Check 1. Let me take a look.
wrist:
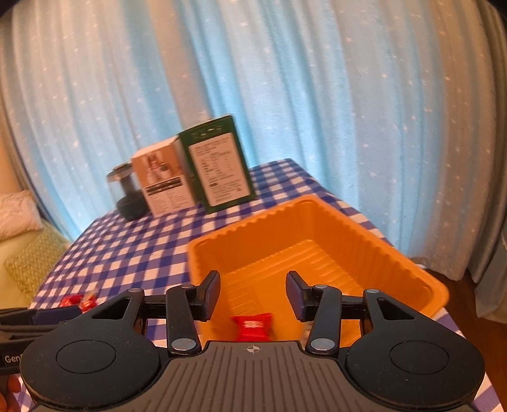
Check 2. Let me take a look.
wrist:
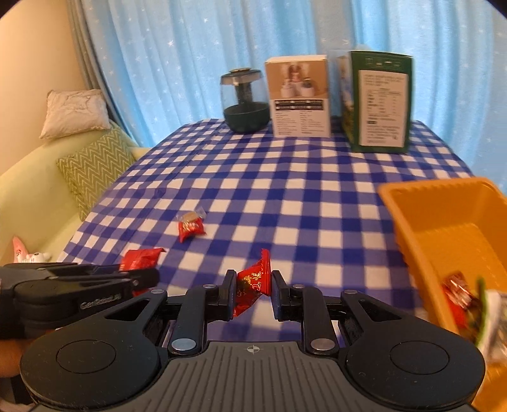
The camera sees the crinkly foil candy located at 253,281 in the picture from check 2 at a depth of 5.3 inches.
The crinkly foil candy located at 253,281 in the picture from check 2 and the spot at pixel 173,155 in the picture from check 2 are 20.0 inches apart.
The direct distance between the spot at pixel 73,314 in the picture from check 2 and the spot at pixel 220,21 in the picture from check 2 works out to 37.1 inches.
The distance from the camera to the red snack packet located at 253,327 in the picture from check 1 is 9.2 inches.
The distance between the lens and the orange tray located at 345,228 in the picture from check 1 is 11.4 inches.
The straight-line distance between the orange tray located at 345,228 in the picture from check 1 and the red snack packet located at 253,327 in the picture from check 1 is 6.5 inches.
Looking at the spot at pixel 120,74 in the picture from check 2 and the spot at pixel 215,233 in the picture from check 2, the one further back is the spot at pixel 120,74 in the picture from check 2.
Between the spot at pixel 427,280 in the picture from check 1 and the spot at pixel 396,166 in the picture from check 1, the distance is 27.7 inches.
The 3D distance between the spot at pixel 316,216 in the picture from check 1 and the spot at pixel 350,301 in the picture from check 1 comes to 11.0 inches.
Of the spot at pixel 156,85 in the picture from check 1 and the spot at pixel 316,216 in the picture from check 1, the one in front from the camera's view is the spot at pixel 316,216 in the picture from check 1.
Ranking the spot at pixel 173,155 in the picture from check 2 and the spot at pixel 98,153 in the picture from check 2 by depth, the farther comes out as the spot at pixel 98,153 in the picture from check 2.
